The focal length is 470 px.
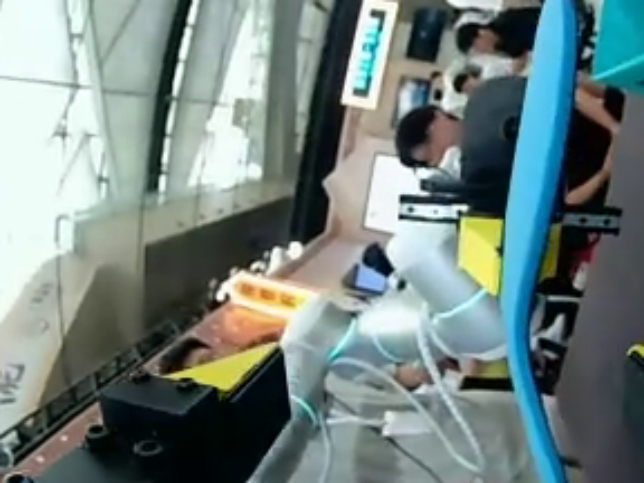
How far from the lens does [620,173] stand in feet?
2.44

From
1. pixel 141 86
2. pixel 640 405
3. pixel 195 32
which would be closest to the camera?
pixel 640 405

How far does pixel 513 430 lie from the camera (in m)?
1.00

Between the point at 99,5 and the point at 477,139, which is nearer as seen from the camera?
the point at 477,139

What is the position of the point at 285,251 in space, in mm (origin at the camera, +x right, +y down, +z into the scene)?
(-590, 164, 7478)

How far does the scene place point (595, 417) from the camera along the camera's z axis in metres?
0.68

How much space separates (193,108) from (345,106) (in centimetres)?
252.0

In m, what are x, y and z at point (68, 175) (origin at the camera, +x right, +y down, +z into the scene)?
(-2.745, -0.576, 4.455)

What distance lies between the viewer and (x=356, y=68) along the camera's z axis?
6832 millimetres

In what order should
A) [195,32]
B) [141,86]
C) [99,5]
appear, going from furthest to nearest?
[195,32] → [141,86] → [99,5]

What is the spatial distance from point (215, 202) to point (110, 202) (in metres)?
1.95

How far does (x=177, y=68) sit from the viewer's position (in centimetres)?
549.6

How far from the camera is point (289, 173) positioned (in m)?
7.83

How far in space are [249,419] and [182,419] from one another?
2.6cm

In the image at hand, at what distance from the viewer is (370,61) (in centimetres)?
668.9

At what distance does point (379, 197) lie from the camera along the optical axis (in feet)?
23.95

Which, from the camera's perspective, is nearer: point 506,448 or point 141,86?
point 506,448

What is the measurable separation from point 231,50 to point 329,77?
1.76 meters

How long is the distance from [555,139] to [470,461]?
1038mm

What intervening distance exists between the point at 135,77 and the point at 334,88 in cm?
338.1

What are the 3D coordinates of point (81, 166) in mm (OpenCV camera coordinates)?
(-2663, -691, 4607)

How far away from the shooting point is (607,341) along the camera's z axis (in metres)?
0.70

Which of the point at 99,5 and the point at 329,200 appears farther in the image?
the point at 329,200
